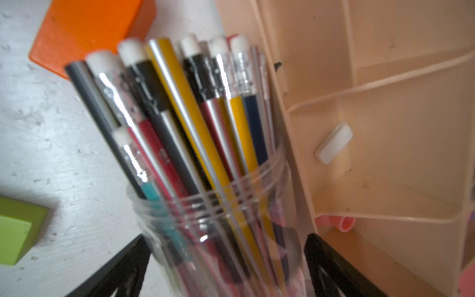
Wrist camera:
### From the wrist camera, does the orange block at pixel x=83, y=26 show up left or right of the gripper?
Left

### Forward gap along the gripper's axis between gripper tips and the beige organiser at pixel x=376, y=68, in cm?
Approximately 3.7 centimeters

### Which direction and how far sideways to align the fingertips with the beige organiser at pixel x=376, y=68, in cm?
Right by 7.9 centimeters

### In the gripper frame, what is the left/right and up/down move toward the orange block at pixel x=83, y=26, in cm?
Left by 6.9 centimeters; up by 10.1 centimeters

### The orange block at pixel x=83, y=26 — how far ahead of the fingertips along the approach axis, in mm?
Approximately 30 millimeters

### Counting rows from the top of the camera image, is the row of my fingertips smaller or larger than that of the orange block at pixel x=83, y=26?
Larger

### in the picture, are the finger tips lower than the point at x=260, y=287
No

